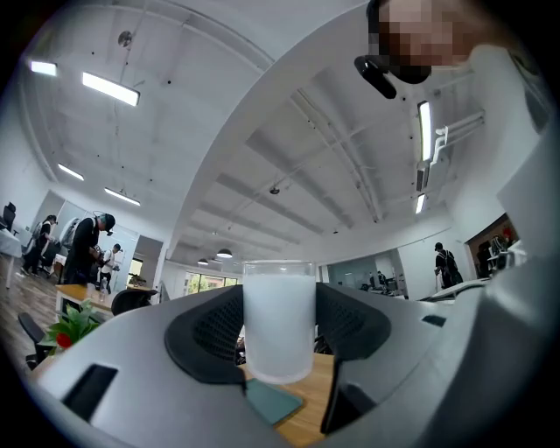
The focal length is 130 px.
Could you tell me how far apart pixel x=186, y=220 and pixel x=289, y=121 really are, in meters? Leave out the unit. 2.52
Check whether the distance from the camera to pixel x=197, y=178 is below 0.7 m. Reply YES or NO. NO
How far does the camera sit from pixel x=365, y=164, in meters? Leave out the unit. 2.53
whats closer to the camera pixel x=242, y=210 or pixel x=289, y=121 pixel x=289, y=121
